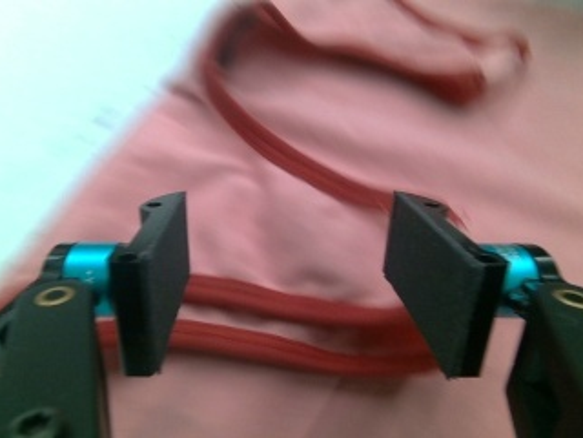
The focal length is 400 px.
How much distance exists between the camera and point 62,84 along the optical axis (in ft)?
0.69

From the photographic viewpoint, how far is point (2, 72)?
8.52 inches

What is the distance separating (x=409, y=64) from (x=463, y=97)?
0.03 meters

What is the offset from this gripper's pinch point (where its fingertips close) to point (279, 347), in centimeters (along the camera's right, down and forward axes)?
(-0.3, 3.9, 1.6)

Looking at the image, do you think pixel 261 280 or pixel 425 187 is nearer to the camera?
pixel 261 280

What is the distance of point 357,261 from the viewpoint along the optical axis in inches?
5.85

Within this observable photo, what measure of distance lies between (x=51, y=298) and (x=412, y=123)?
6.63 inches

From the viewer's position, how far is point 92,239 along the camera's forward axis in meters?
0.15

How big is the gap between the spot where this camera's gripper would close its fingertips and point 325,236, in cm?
4.5

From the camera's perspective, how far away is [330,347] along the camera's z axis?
130 millimetres

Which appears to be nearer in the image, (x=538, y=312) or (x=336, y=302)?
(x=538, y=312)

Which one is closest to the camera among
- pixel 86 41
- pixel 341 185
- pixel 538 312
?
pixel 538 312

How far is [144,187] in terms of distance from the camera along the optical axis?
168 millimetres

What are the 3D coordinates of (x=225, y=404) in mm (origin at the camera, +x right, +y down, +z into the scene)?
(-21, 57, 120)

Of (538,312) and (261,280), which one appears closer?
(538,312)

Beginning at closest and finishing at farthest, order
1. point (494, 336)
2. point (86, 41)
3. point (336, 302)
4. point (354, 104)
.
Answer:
point (494, 336) < point (336, 302) < point (354, 104) < point (86, 41)

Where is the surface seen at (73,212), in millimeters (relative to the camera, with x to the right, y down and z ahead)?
(-92, -3, 159)

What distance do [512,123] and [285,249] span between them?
12.2cm

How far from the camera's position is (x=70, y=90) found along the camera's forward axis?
20.6 centimetres

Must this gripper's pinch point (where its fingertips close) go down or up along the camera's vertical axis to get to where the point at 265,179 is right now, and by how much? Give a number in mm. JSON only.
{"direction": "up", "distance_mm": 19}

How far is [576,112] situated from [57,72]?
268 mm

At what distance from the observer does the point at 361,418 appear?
0.12 metres

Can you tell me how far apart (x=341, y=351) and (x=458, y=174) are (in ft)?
0.30

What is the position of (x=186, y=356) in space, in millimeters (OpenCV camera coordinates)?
(-35, 45, 127)

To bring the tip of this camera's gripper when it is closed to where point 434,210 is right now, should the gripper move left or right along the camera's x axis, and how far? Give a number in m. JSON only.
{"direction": "right", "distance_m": 0.035}

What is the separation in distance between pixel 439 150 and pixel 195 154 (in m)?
0.11

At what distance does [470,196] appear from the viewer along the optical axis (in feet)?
0.55
